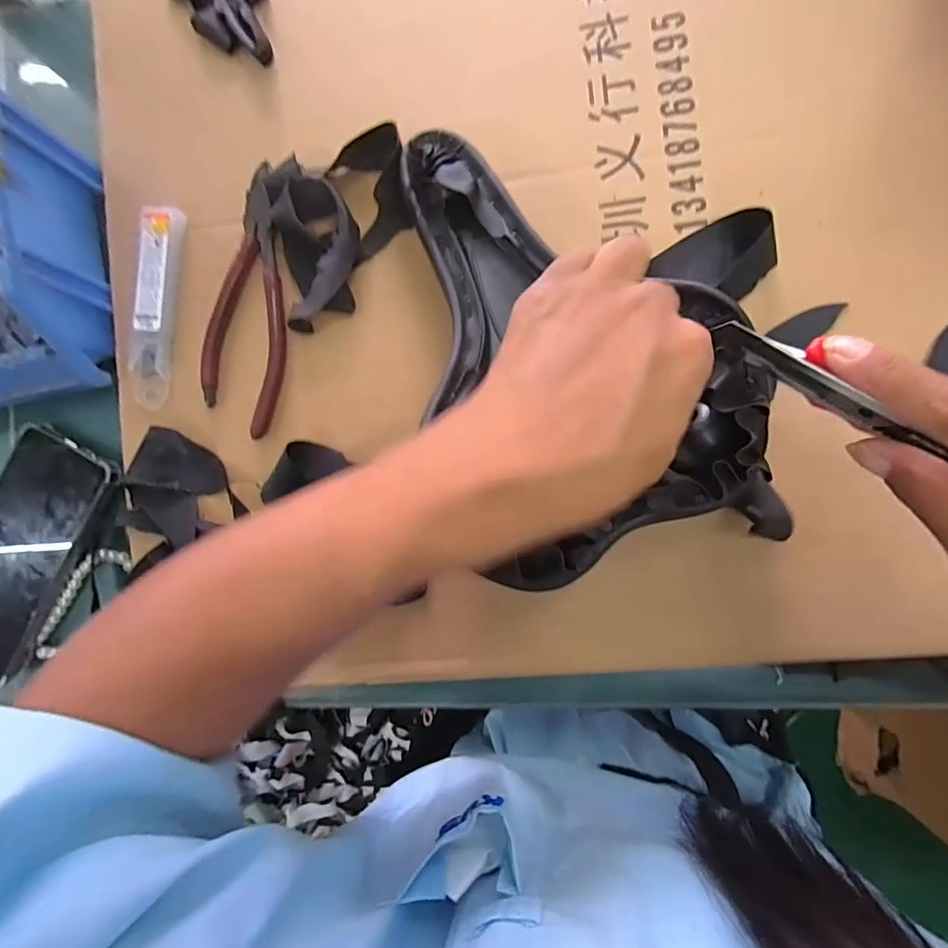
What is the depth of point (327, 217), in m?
0.28
